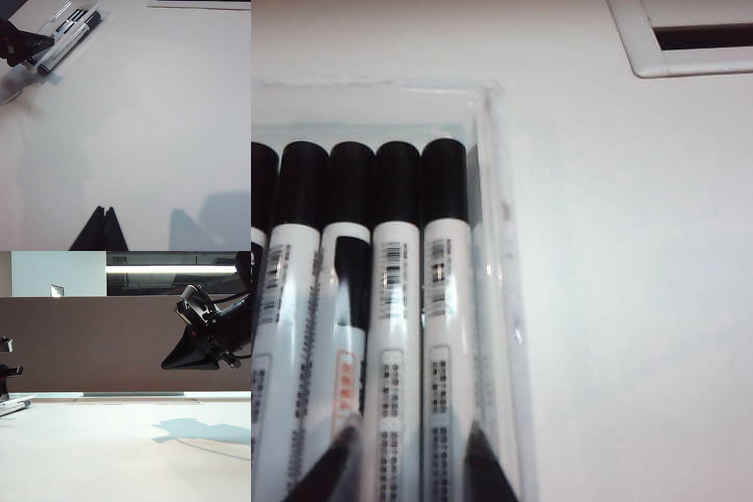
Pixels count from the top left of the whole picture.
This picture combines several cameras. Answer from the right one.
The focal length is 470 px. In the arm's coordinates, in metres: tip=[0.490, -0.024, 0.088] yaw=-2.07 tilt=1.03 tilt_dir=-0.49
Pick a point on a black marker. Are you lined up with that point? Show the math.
Black marker: at (447, 262)
Spot straight below the gripper: (420, 459)
Offset right in the picture ≈ 0.004 m
Offset up in the picture ≈ 0.053 m
Picture right, in the arm's axes = (cos(yaw), sin(yaw)) = (cos(-2.07), sin(-2.07)) = (-0.479, -0.878)
Picture up, in the arm's axes = (-sin(yaw), cos(yaw)) = (0.878, -0.479)
Move = offset right · picture right + offset up · picture up = 0.004 · (-0.479, -0.878) + 0.053 · (0.878, -0.479) = (0.045, -0.029) m
Goal = tip + move = (0.490, -0.024) + (0.045, -0.029) = (0.535, -0.053) m
Distance to move = √(0.045² + (-0.029)²) = 0.054 m
Lined up (within 0.02 m)? 0.054 ≥ 0.02, so no
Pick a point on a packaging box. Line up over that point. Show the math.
Packaging box: at (493, 126)
Spot straight below the gripper: (420, 459)
Offset right in the picture ≈ 0.021 m
Offset up in the picture ≈ 0.121 m
Picture right, in the arm's axes = (cos(yaw), sin(yaw)) = (cos(-2.07), sin(-2.07)) = (-0.479, -0.878)
Picture up, in the arm's axes = (-sin(yaw), cos(yaw)) = (0.878, -0.479)
Move = offset right · picture right + offset up · picture up = 0.021 · (-0.479, -0.878) + 0.121 · (0.878, -0.479) = (0.096, -0.076) m
Goal = tip + move = (0.490, -0.024) + (0.096, -0.076) = (0.586, -0.100) m
Distance to move = √(0.096² + (-0.076)²) = 0.122 m
Already lined up (within 0.02 m)? 0.122 ≥ 0.02, so no
